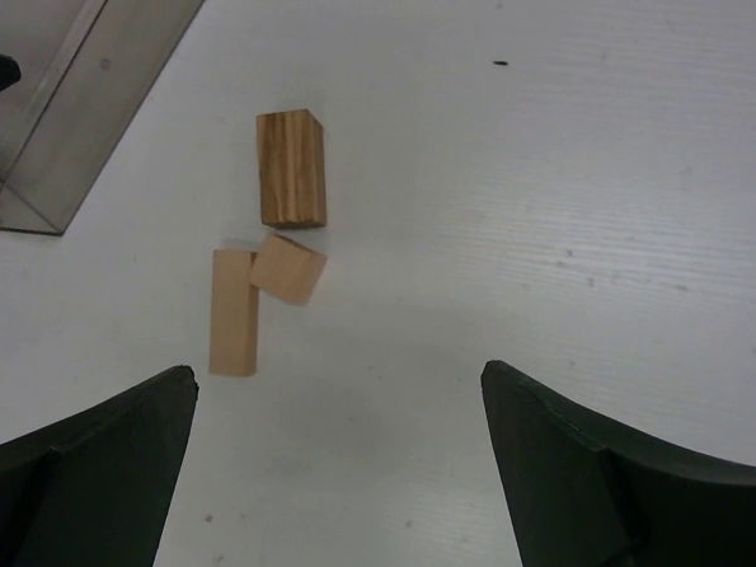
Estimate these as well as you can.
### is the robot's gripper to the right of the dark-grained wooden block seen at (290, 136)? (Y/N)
Y

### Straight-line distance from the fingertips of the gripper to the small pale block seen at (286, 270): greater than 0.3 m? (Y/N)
N

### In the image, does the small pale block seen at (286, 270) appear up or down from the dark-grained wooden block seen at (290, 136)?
down

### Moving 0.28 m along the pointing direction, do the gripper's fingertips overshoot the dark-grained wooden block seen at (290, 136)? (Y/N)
Y

